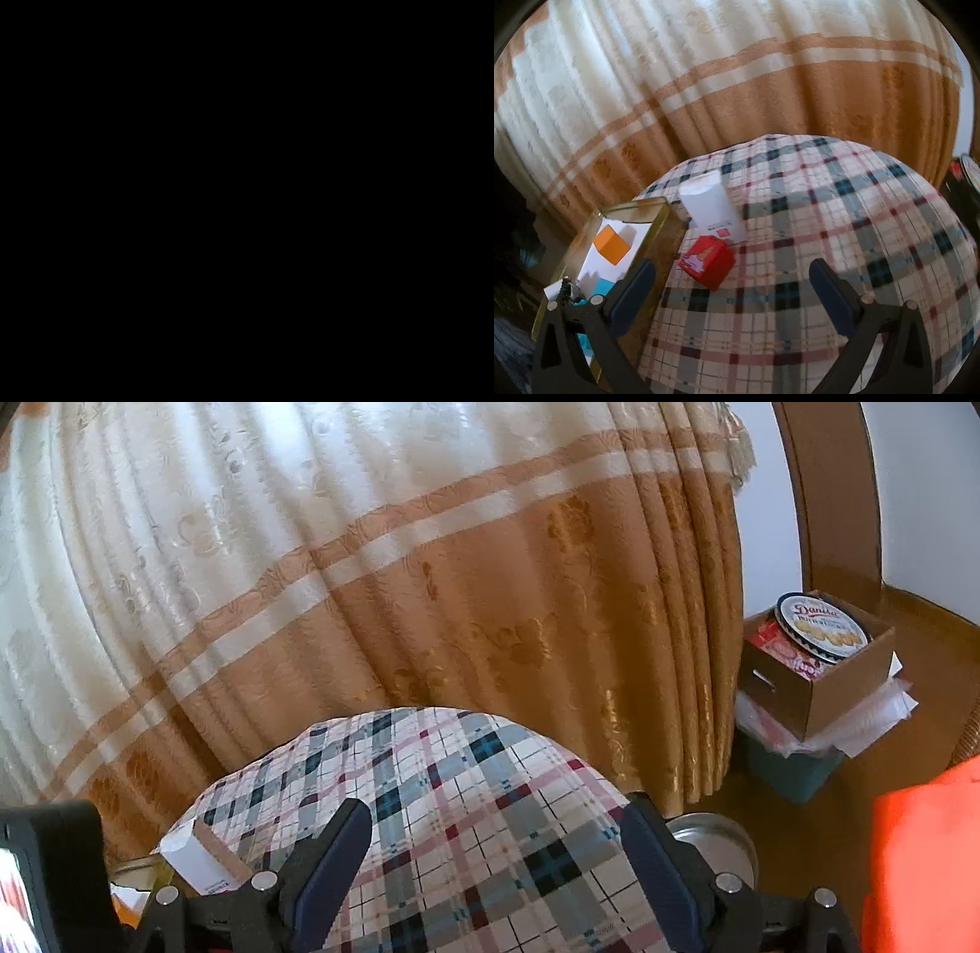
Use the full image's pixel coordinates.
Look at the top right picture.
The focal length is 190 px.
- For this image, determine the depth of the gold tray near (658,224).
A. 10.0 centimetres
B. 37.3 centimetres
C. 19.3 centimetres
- C. 19.3 centimetres
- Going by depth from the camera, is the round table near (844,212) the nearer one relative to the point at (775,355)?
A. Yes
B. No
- B. No
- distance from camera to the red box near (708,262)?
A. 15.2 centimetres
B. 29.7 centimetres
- A. 15.2 centimetres
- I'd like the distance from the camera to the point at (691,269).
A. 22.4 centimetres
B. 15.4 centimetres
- B. 15.4 centimetres
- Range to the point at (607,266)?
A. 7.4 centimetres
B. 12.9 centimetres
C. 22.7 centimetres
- C. 22.7 centimetres
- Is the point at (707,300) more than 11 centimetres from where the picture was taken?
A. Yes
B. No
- A. Yes
